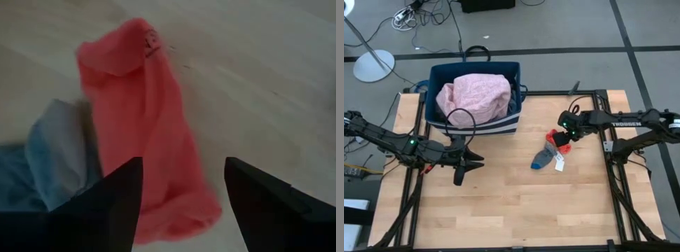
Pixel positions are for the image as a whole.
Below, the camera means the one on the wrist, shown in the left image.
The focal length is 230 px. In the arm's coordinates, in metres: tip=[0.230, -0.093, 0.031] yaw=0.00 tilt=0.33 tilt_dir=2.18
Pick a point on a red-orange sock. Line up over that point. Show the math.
Red-orange sock: pixel (138, 119)
Spot straight below the gripper: (189, 153)
Offset right in the picture ≈ -0.029 m
Offset up in the picture ≈ 0.020 m
Picture right, in the arm's axes = (cos(yaw), sin(yaw)) = (cos(0.00), sin(0.00)) = (1.000, 0.000)
Picture up, in the arm's axes = (-sin(yaw), cos(yaw)) = (0.000, 1.000)
Move = offset right * picture right + offset up * picture up = -0.029 * (1.000, 0.000) + 0.020 * (0.000, 1.000) = (-0.029, 0.020) m
Target = tip + move = (0.230, -0.093) + (-0.029, 0.020) = (0.201, -0.073) m
Length of the move = sqrt((-0.029)^2 + 0.020^2) = 0.035 m
Lined up to begin with (within 0.02 m)? 0.035 >= 0.02, so no
